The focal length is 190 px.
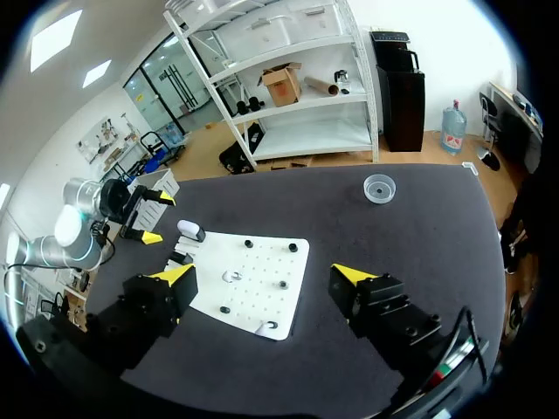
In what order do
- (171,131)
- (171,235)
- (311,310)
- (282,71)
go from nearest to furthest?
(311,310)
(171,235)
(282,71)
(171,131)

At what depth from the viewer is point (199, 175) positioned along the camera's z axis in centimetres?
226.3

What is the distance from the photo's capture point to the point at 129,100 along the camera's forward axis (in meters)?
3.137

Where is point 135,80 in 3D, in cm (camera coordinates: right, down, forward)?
(-317.8, -295.0, 279.9)

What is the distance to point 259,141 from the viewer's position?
6.195 feet

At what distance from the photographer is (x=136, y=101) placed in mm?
3260

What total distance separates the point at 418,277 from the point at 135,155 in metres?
5.009

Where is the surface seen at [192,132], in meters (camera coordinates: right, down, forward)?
(-1.805, -1.700, 3.906)

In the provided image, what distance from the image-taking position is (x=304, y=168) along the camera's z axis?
411 millimetres

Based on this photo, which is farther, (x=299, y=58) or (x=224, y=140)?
(x=224, y=140)

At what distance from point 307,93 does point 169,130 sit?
2806 millimetres

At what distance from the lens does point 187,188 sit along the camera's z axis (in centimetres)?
56.5

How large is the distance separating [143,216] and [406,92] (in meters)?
1.636

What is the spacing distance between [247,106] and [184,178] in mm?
1500

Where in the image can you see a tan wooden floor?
(432, 148)

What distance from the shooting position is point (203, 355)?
0.684ft

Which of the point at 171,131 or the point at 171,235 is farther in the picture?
the point at 171,131

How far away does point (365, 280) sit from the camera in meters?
0.076
